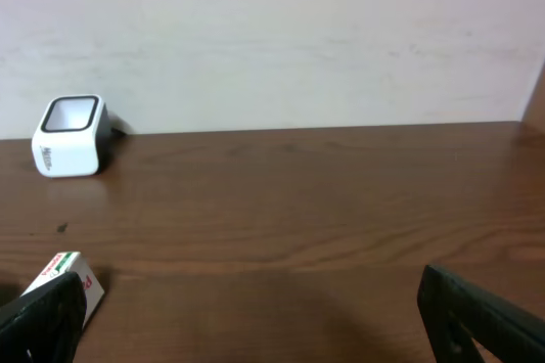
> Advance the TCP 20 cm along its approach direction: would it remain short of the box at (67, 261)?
no
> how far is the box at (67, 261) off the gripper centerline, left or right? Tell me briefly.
For the box at (67, 261): 14.3 cm left.
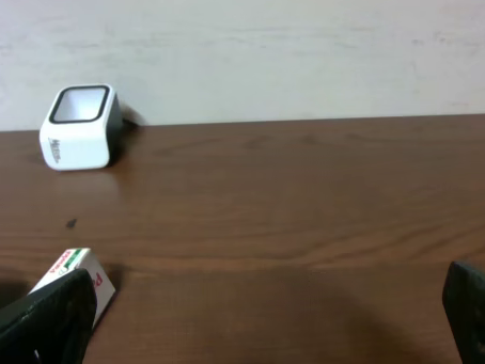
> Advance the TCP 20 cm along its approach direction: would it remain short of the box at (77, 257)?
no
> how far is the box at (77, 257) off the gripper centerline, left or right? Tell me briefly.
For the box at (77, 257): 14.3 cm left.
